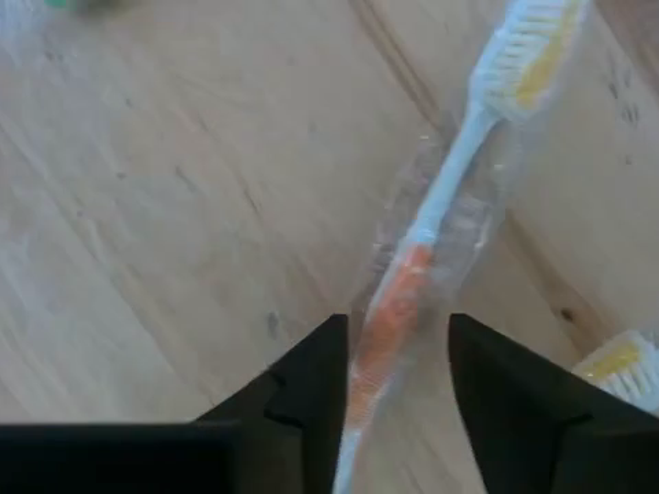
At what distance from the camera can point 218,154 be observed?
0.12 meters

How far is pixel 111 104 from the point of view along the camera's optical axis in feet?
0.39

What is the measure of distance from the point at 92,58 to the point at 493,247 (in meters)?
0.12

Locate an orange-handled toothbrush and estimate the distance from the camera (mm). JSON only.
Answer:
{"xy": [423, 258], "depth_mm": 113}

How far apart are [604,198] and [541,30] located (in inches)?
1.70

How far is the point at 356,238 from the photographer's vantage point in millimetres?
115

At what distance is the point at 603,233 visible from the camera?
0.11 m

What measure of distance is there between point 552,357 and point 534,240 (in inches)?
1.22

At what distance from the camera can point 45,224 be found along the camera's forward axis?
4.98 inches

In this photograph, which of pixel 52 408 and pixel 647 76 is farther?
pixel 52 408

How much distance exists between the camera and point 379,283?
0.12 m

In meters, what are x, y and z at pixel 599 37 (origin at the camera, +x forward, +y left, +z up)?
(0.101, -0.064, 0.050)

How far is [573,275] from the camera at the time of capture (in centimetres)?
10.8

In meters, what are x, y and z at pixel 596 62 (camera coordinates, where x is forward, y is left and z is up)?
(0.102, -0.064, 0.044)

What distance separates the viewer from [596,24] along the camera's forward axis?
0.332 feet

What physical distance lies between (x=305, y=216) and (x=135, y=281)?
0.05 m

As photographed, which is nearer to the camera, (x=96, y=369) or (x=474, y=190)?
(x=474, y=190)
